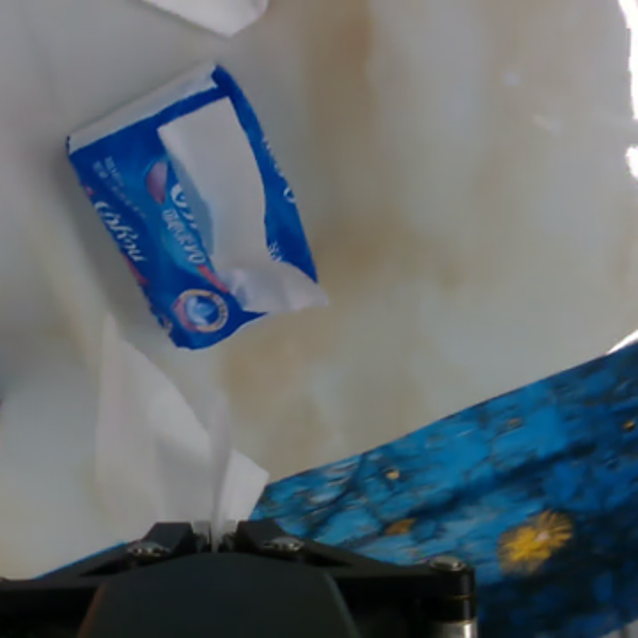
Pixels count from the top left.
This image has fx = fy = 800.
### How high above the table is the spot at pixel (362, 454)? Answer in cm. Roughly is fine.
0

